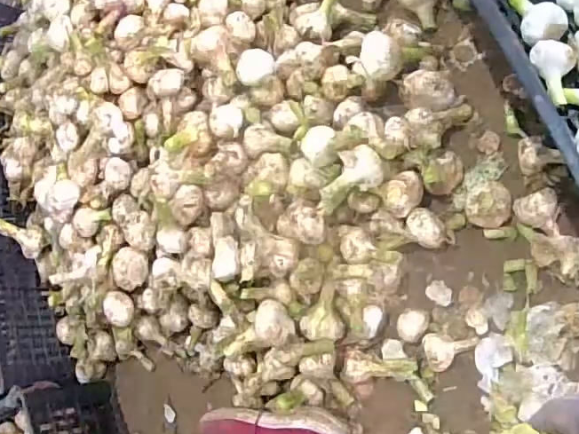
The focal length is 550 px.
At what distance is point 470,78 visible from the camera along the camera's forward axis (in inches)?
27.77

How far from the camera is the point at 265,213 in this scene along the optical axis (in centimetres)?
74.0

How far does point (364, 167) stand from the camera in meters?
0.654

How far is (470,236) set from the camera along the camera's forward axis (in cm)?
68.3

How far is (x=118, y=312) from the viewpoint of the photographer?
2.782 ft

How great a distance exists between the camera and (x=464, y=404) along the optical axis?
2.223 feet

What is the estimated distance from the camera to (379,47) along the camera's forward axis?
677 mm

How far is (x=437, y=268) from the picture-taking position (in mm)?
705
